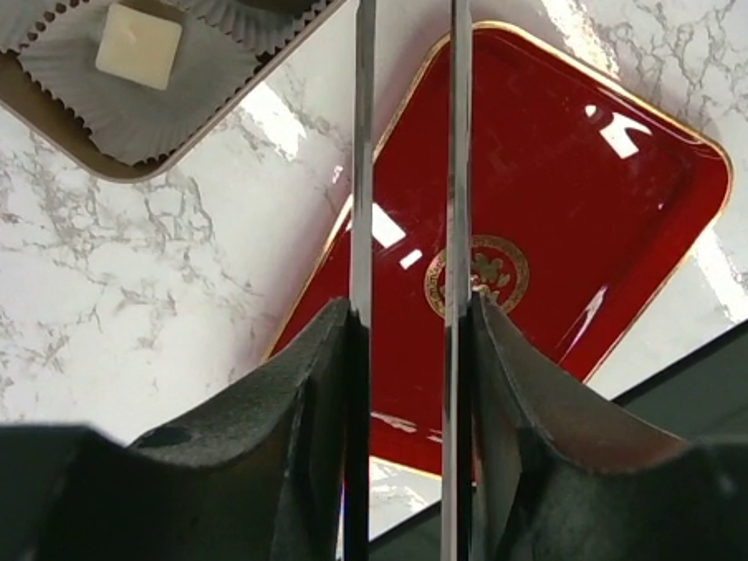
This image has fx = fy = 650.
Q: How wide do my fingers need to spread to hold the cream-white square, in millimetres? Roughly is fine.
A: 27 mm.
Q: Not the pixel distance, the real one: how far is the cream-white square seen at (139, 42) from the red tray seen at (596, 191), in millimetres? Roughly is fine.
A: 216 mm.
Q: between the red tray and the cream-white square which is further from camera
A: The red tray.
